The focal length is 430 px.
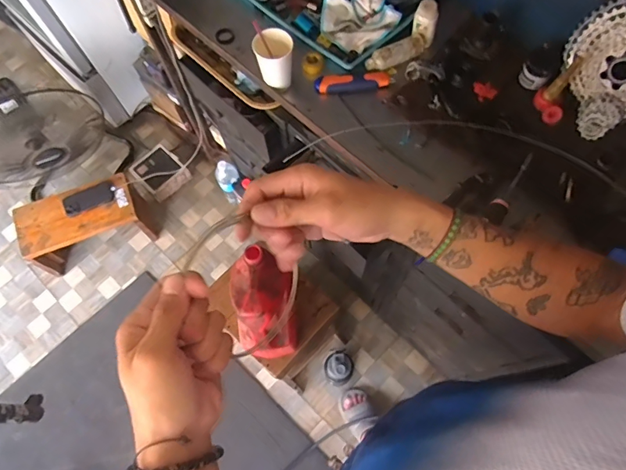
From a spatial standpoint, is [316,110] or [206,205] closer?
[316,110]

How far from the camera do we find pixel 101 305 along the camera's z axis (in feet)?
5.44

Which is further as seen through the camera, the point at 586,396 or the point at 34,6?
the point at 34,6

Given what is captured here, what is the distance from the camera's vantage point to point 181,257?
1.70 m

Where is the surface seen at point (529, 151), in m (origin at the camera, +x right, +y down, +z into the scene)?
(0.380, -0.145, 0.759)

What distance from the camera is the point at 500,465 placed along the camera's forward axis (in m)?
0.28

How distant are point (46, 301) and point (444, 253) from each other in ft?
5.59

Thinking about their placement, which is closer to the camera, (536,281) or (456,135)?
(536,281)

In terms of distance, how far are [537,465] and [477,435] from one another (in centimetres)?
7.7

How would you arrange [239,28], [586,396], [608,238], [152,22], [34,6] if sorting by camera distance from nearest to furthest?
[586,396]
[608,238]
[239,28]
[152,22]
[34,6]

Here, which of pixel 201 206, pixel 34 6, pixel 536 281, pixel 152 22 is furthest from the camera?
pixel 201 206

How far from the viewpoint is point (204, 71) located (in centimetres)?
102.5

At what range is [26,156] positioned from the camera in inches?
58.85

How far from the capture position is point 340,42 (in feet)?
2.83

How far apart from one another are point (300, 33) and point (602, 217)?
2.134ft

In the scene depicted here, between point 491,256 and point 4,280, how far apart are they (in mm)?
1896

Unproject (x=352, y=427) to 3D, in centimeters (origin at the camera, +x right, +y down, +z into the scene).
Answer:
(13.0, 63.3, 137.2)

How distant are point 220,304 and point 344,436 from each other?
0.64 meters

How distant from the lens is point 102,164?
1.87m

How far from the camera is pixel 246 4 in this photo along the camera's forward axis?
933 millimetres

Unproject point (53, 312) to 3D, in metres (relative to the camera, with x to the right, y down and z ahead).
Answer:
(-0.988, 0.298, 1.631)

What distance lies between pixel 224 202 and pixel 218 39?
0.94 m

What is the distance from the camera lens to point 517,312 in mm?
430
